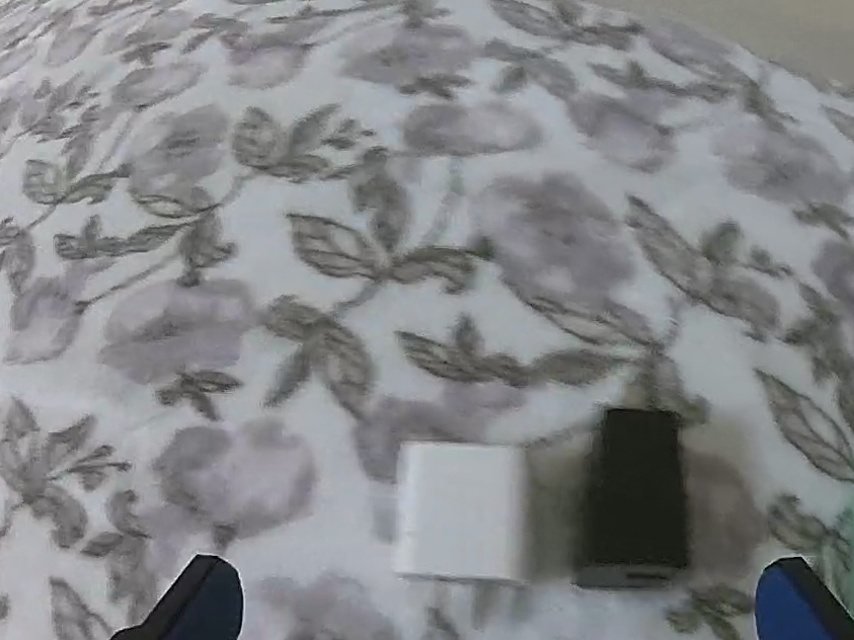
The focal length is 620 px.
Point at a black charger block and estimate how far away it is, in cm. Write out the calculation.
Location: (632, 499)
Opposite edges: (581, 498), (688, 498)
Size in pixels = 688 - 581 = 107 px
Physical size ≈ 3.1 cm
Distance = focal length * physical size / size in pixels = 620 * 3.1 / 107 = 18.0 cm
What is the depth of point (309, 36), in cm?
31.4
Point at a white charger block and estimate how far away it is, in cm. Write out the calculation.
Location: (462, 513)
Opposite edges: (459, 581), (464, 444)
Size in pixels = sqrt((464 - 459)^2 + (581 - 444)^2) = 137 px
Physical size ≈ 4.1 cm
Distance = focal length * physical size / size in pixels = 620 * 4.1 / 137 = 18.6 cm
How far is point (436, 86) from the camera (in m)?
0.292
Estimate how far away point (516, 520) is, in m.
0.180
